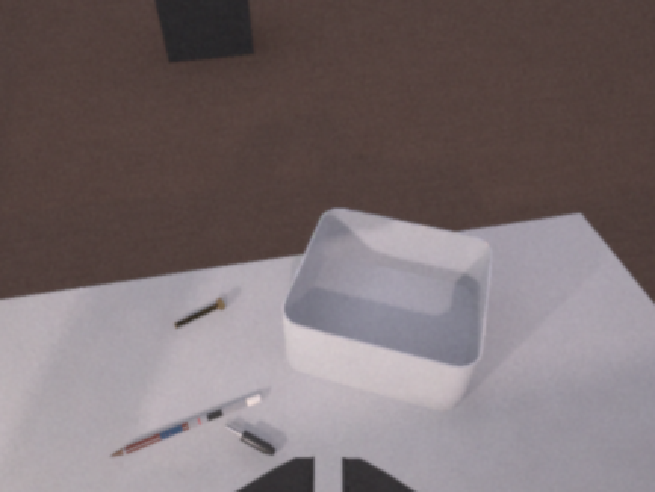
Prompt: What is the distance between the bolt located at (201, 312) and the plug located at (253, 441), measured point to point?
[A] 150 millimetres
[B] 293 millimetres
[C] 77 millimetres
Response: A

Prompt: In terms of depth, which comes first from the camera: the plug located at (253, 441) or the bin located at (389, 308)?
[A] the plug
[B] the bin
Response: A

Prompt: is the pencil located at (188, 426) behind the bolt located at (201, 312) depth-wise
[A] Yes
[B] No
Response: B

Prompt: Does the spot at pixel (90, 56) fall at a range of less than 1000 millimetres from the camera?
[A] No
[B] Yes
Response: A

Prompt: Estimate the camera's range to the spot at pixel (472, 288).
[A] 2064 millimetres
[B] 4024 millimetres
[C] 1059 millimetres
[D] 543 millimetres
Response: D

Prompt: Estimate the distance between the camera and the spot at pixel (443, 88).
[A] 2277 millimetres
[B] 1106 millimetres
Response: A

Prompt: Give me the range from the camera to the spot at pixel (375, 199).
[A] 3669 millimetres
[B] 1760 millimetres
[C] 7648 millimetres
[D] 15943 millimetres
Response: B

